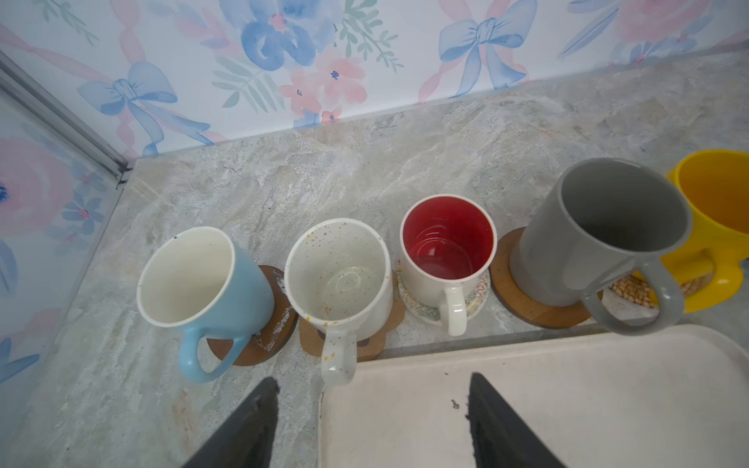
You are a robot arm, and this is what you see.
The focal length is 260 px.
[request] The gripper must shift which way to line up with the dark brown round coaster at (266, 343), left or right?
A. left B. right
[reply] A.
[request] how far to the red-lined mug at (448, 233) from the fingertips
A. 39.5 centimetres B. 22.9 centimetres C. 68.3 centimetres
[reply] B.
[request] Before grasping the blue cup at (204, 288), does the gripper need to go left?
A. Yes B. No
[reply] A.
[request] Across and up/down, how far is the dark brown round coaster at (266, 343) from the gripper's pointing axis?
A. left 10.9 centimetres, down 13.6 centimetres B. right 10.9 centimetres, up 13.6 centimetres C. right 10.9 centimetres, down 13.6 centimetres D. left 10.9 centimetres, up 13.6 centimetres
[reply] A.
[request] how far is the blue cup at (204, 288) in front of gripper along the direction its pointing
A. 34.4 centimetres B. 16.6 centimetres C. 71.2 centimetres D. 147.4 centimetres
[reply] B.
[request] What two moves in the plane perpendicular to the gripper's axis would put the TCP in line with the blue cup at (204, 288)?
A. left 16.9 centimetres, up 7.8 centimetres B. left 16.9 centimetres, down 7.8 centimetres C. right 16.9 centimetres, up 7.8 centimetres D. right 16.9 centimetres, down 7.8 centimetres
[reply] B.
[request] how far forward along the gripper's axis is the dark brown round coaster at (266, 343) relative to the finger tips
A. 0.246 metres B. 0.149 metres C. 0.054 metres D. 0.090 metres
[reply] B.
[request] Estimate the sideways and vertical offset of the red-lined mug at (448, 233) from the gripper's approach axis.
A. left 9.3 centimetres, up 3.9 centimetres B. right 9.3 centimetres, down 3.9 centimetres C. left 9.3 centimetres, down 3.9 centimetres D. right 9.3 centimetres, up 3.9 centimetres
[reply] B.
